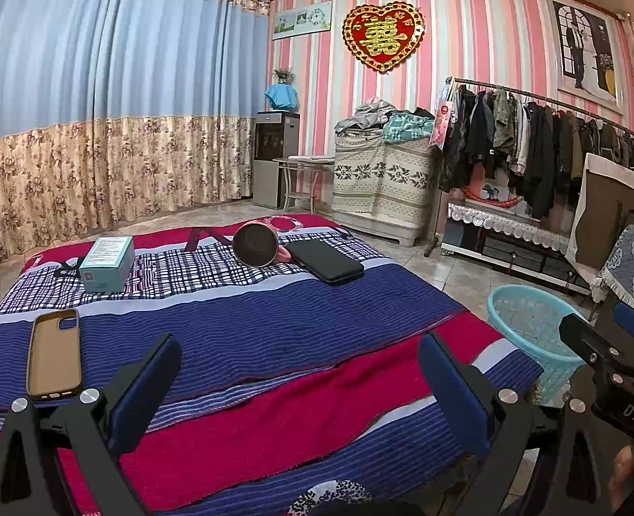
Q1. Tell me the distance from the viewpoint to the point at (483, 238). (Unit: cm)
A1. 191.0 centimetres

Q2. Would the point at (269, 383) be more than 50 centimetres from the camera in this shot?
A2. no

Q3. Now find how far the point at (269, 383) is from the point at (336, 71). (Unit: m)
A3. 2.982 metres

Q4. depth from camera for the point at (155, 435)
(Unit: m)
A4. 0.185 metres

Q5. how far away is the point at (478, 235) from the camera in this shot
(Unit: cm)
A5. 192.7 centimetres

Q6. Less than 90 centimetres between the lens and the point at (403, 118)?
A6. no

